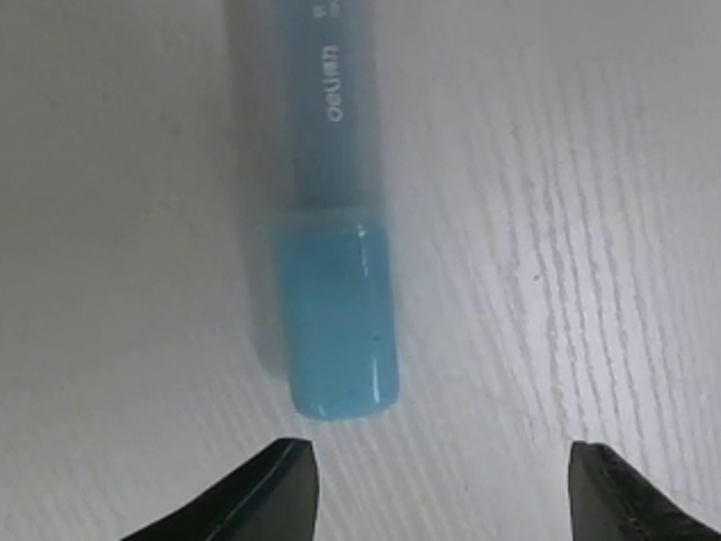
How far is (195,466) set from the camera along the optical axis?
208mm

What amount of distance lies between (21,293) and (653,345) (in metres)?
0.145

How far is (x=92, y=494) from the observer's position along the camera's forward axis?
206 millimetres

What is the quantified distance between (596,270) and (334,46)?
0.079 m

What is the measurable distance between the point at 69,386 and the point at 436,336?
0.081 metres

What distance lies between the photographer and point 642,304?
0.214m

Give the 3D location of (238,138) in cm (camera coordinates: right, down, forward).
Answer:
(-2.4, -2.7, 19.1)

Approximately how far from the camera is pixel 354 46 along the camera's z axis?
7.48 inches

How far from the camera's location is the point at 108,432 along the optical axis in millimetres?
203

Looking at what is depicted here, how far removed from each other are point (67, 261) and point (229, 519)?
10.3cm

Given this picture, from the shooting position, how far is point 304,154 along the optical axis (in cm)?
19.3

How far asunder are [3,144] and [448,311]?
3.84 inches

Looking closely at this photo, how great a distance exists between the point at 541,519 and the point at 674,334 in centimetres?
5.9

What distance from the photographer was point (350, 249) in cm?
19.3

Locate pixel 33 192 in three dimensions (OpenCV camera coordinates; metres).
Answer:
(-0.064, -0.015, 0.188)

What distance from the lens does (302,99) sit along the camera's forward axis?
0.191 meters

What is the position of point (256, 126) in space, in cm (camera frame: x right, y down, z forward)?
(-2.1, -2.9, 19.1)

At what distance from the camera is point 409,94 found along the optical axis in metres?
0.194
